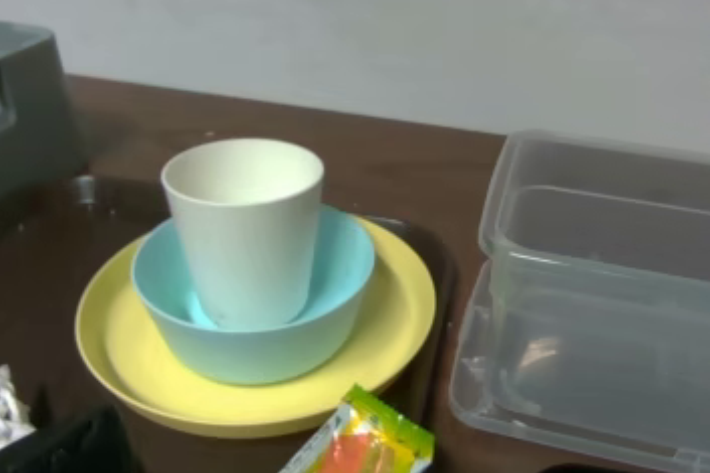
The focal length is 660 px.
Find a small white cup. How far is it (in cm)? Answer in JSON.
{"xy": [244, 182], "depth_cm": 34.5}
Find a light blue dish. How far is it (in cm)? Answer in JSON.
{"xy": [234, 357], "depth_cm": 29.7}
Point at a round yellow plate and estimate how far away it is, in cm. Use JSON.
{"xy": [204, 407], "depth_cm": 30.2}
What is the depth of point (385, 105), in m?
0.613
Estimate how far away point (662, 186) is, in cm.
36.1
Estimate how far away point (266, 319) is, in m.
0.331
